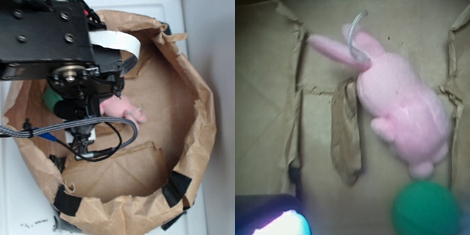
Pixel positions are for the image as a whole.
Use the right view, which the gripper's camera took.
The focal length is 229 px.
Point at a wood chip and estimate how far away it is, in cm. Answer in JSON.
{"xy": [345, 134], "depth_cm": 13.4}
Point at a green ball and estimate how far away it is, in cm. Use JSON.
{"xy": [426, 214], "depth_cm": 12.0}
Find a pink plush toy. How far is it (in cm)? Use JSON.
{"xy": [402, 112], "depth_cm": 11.9}
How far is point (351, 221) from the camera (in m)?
0.151
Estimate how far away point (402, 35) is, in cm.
15.3
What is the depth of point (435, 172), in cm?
14.8
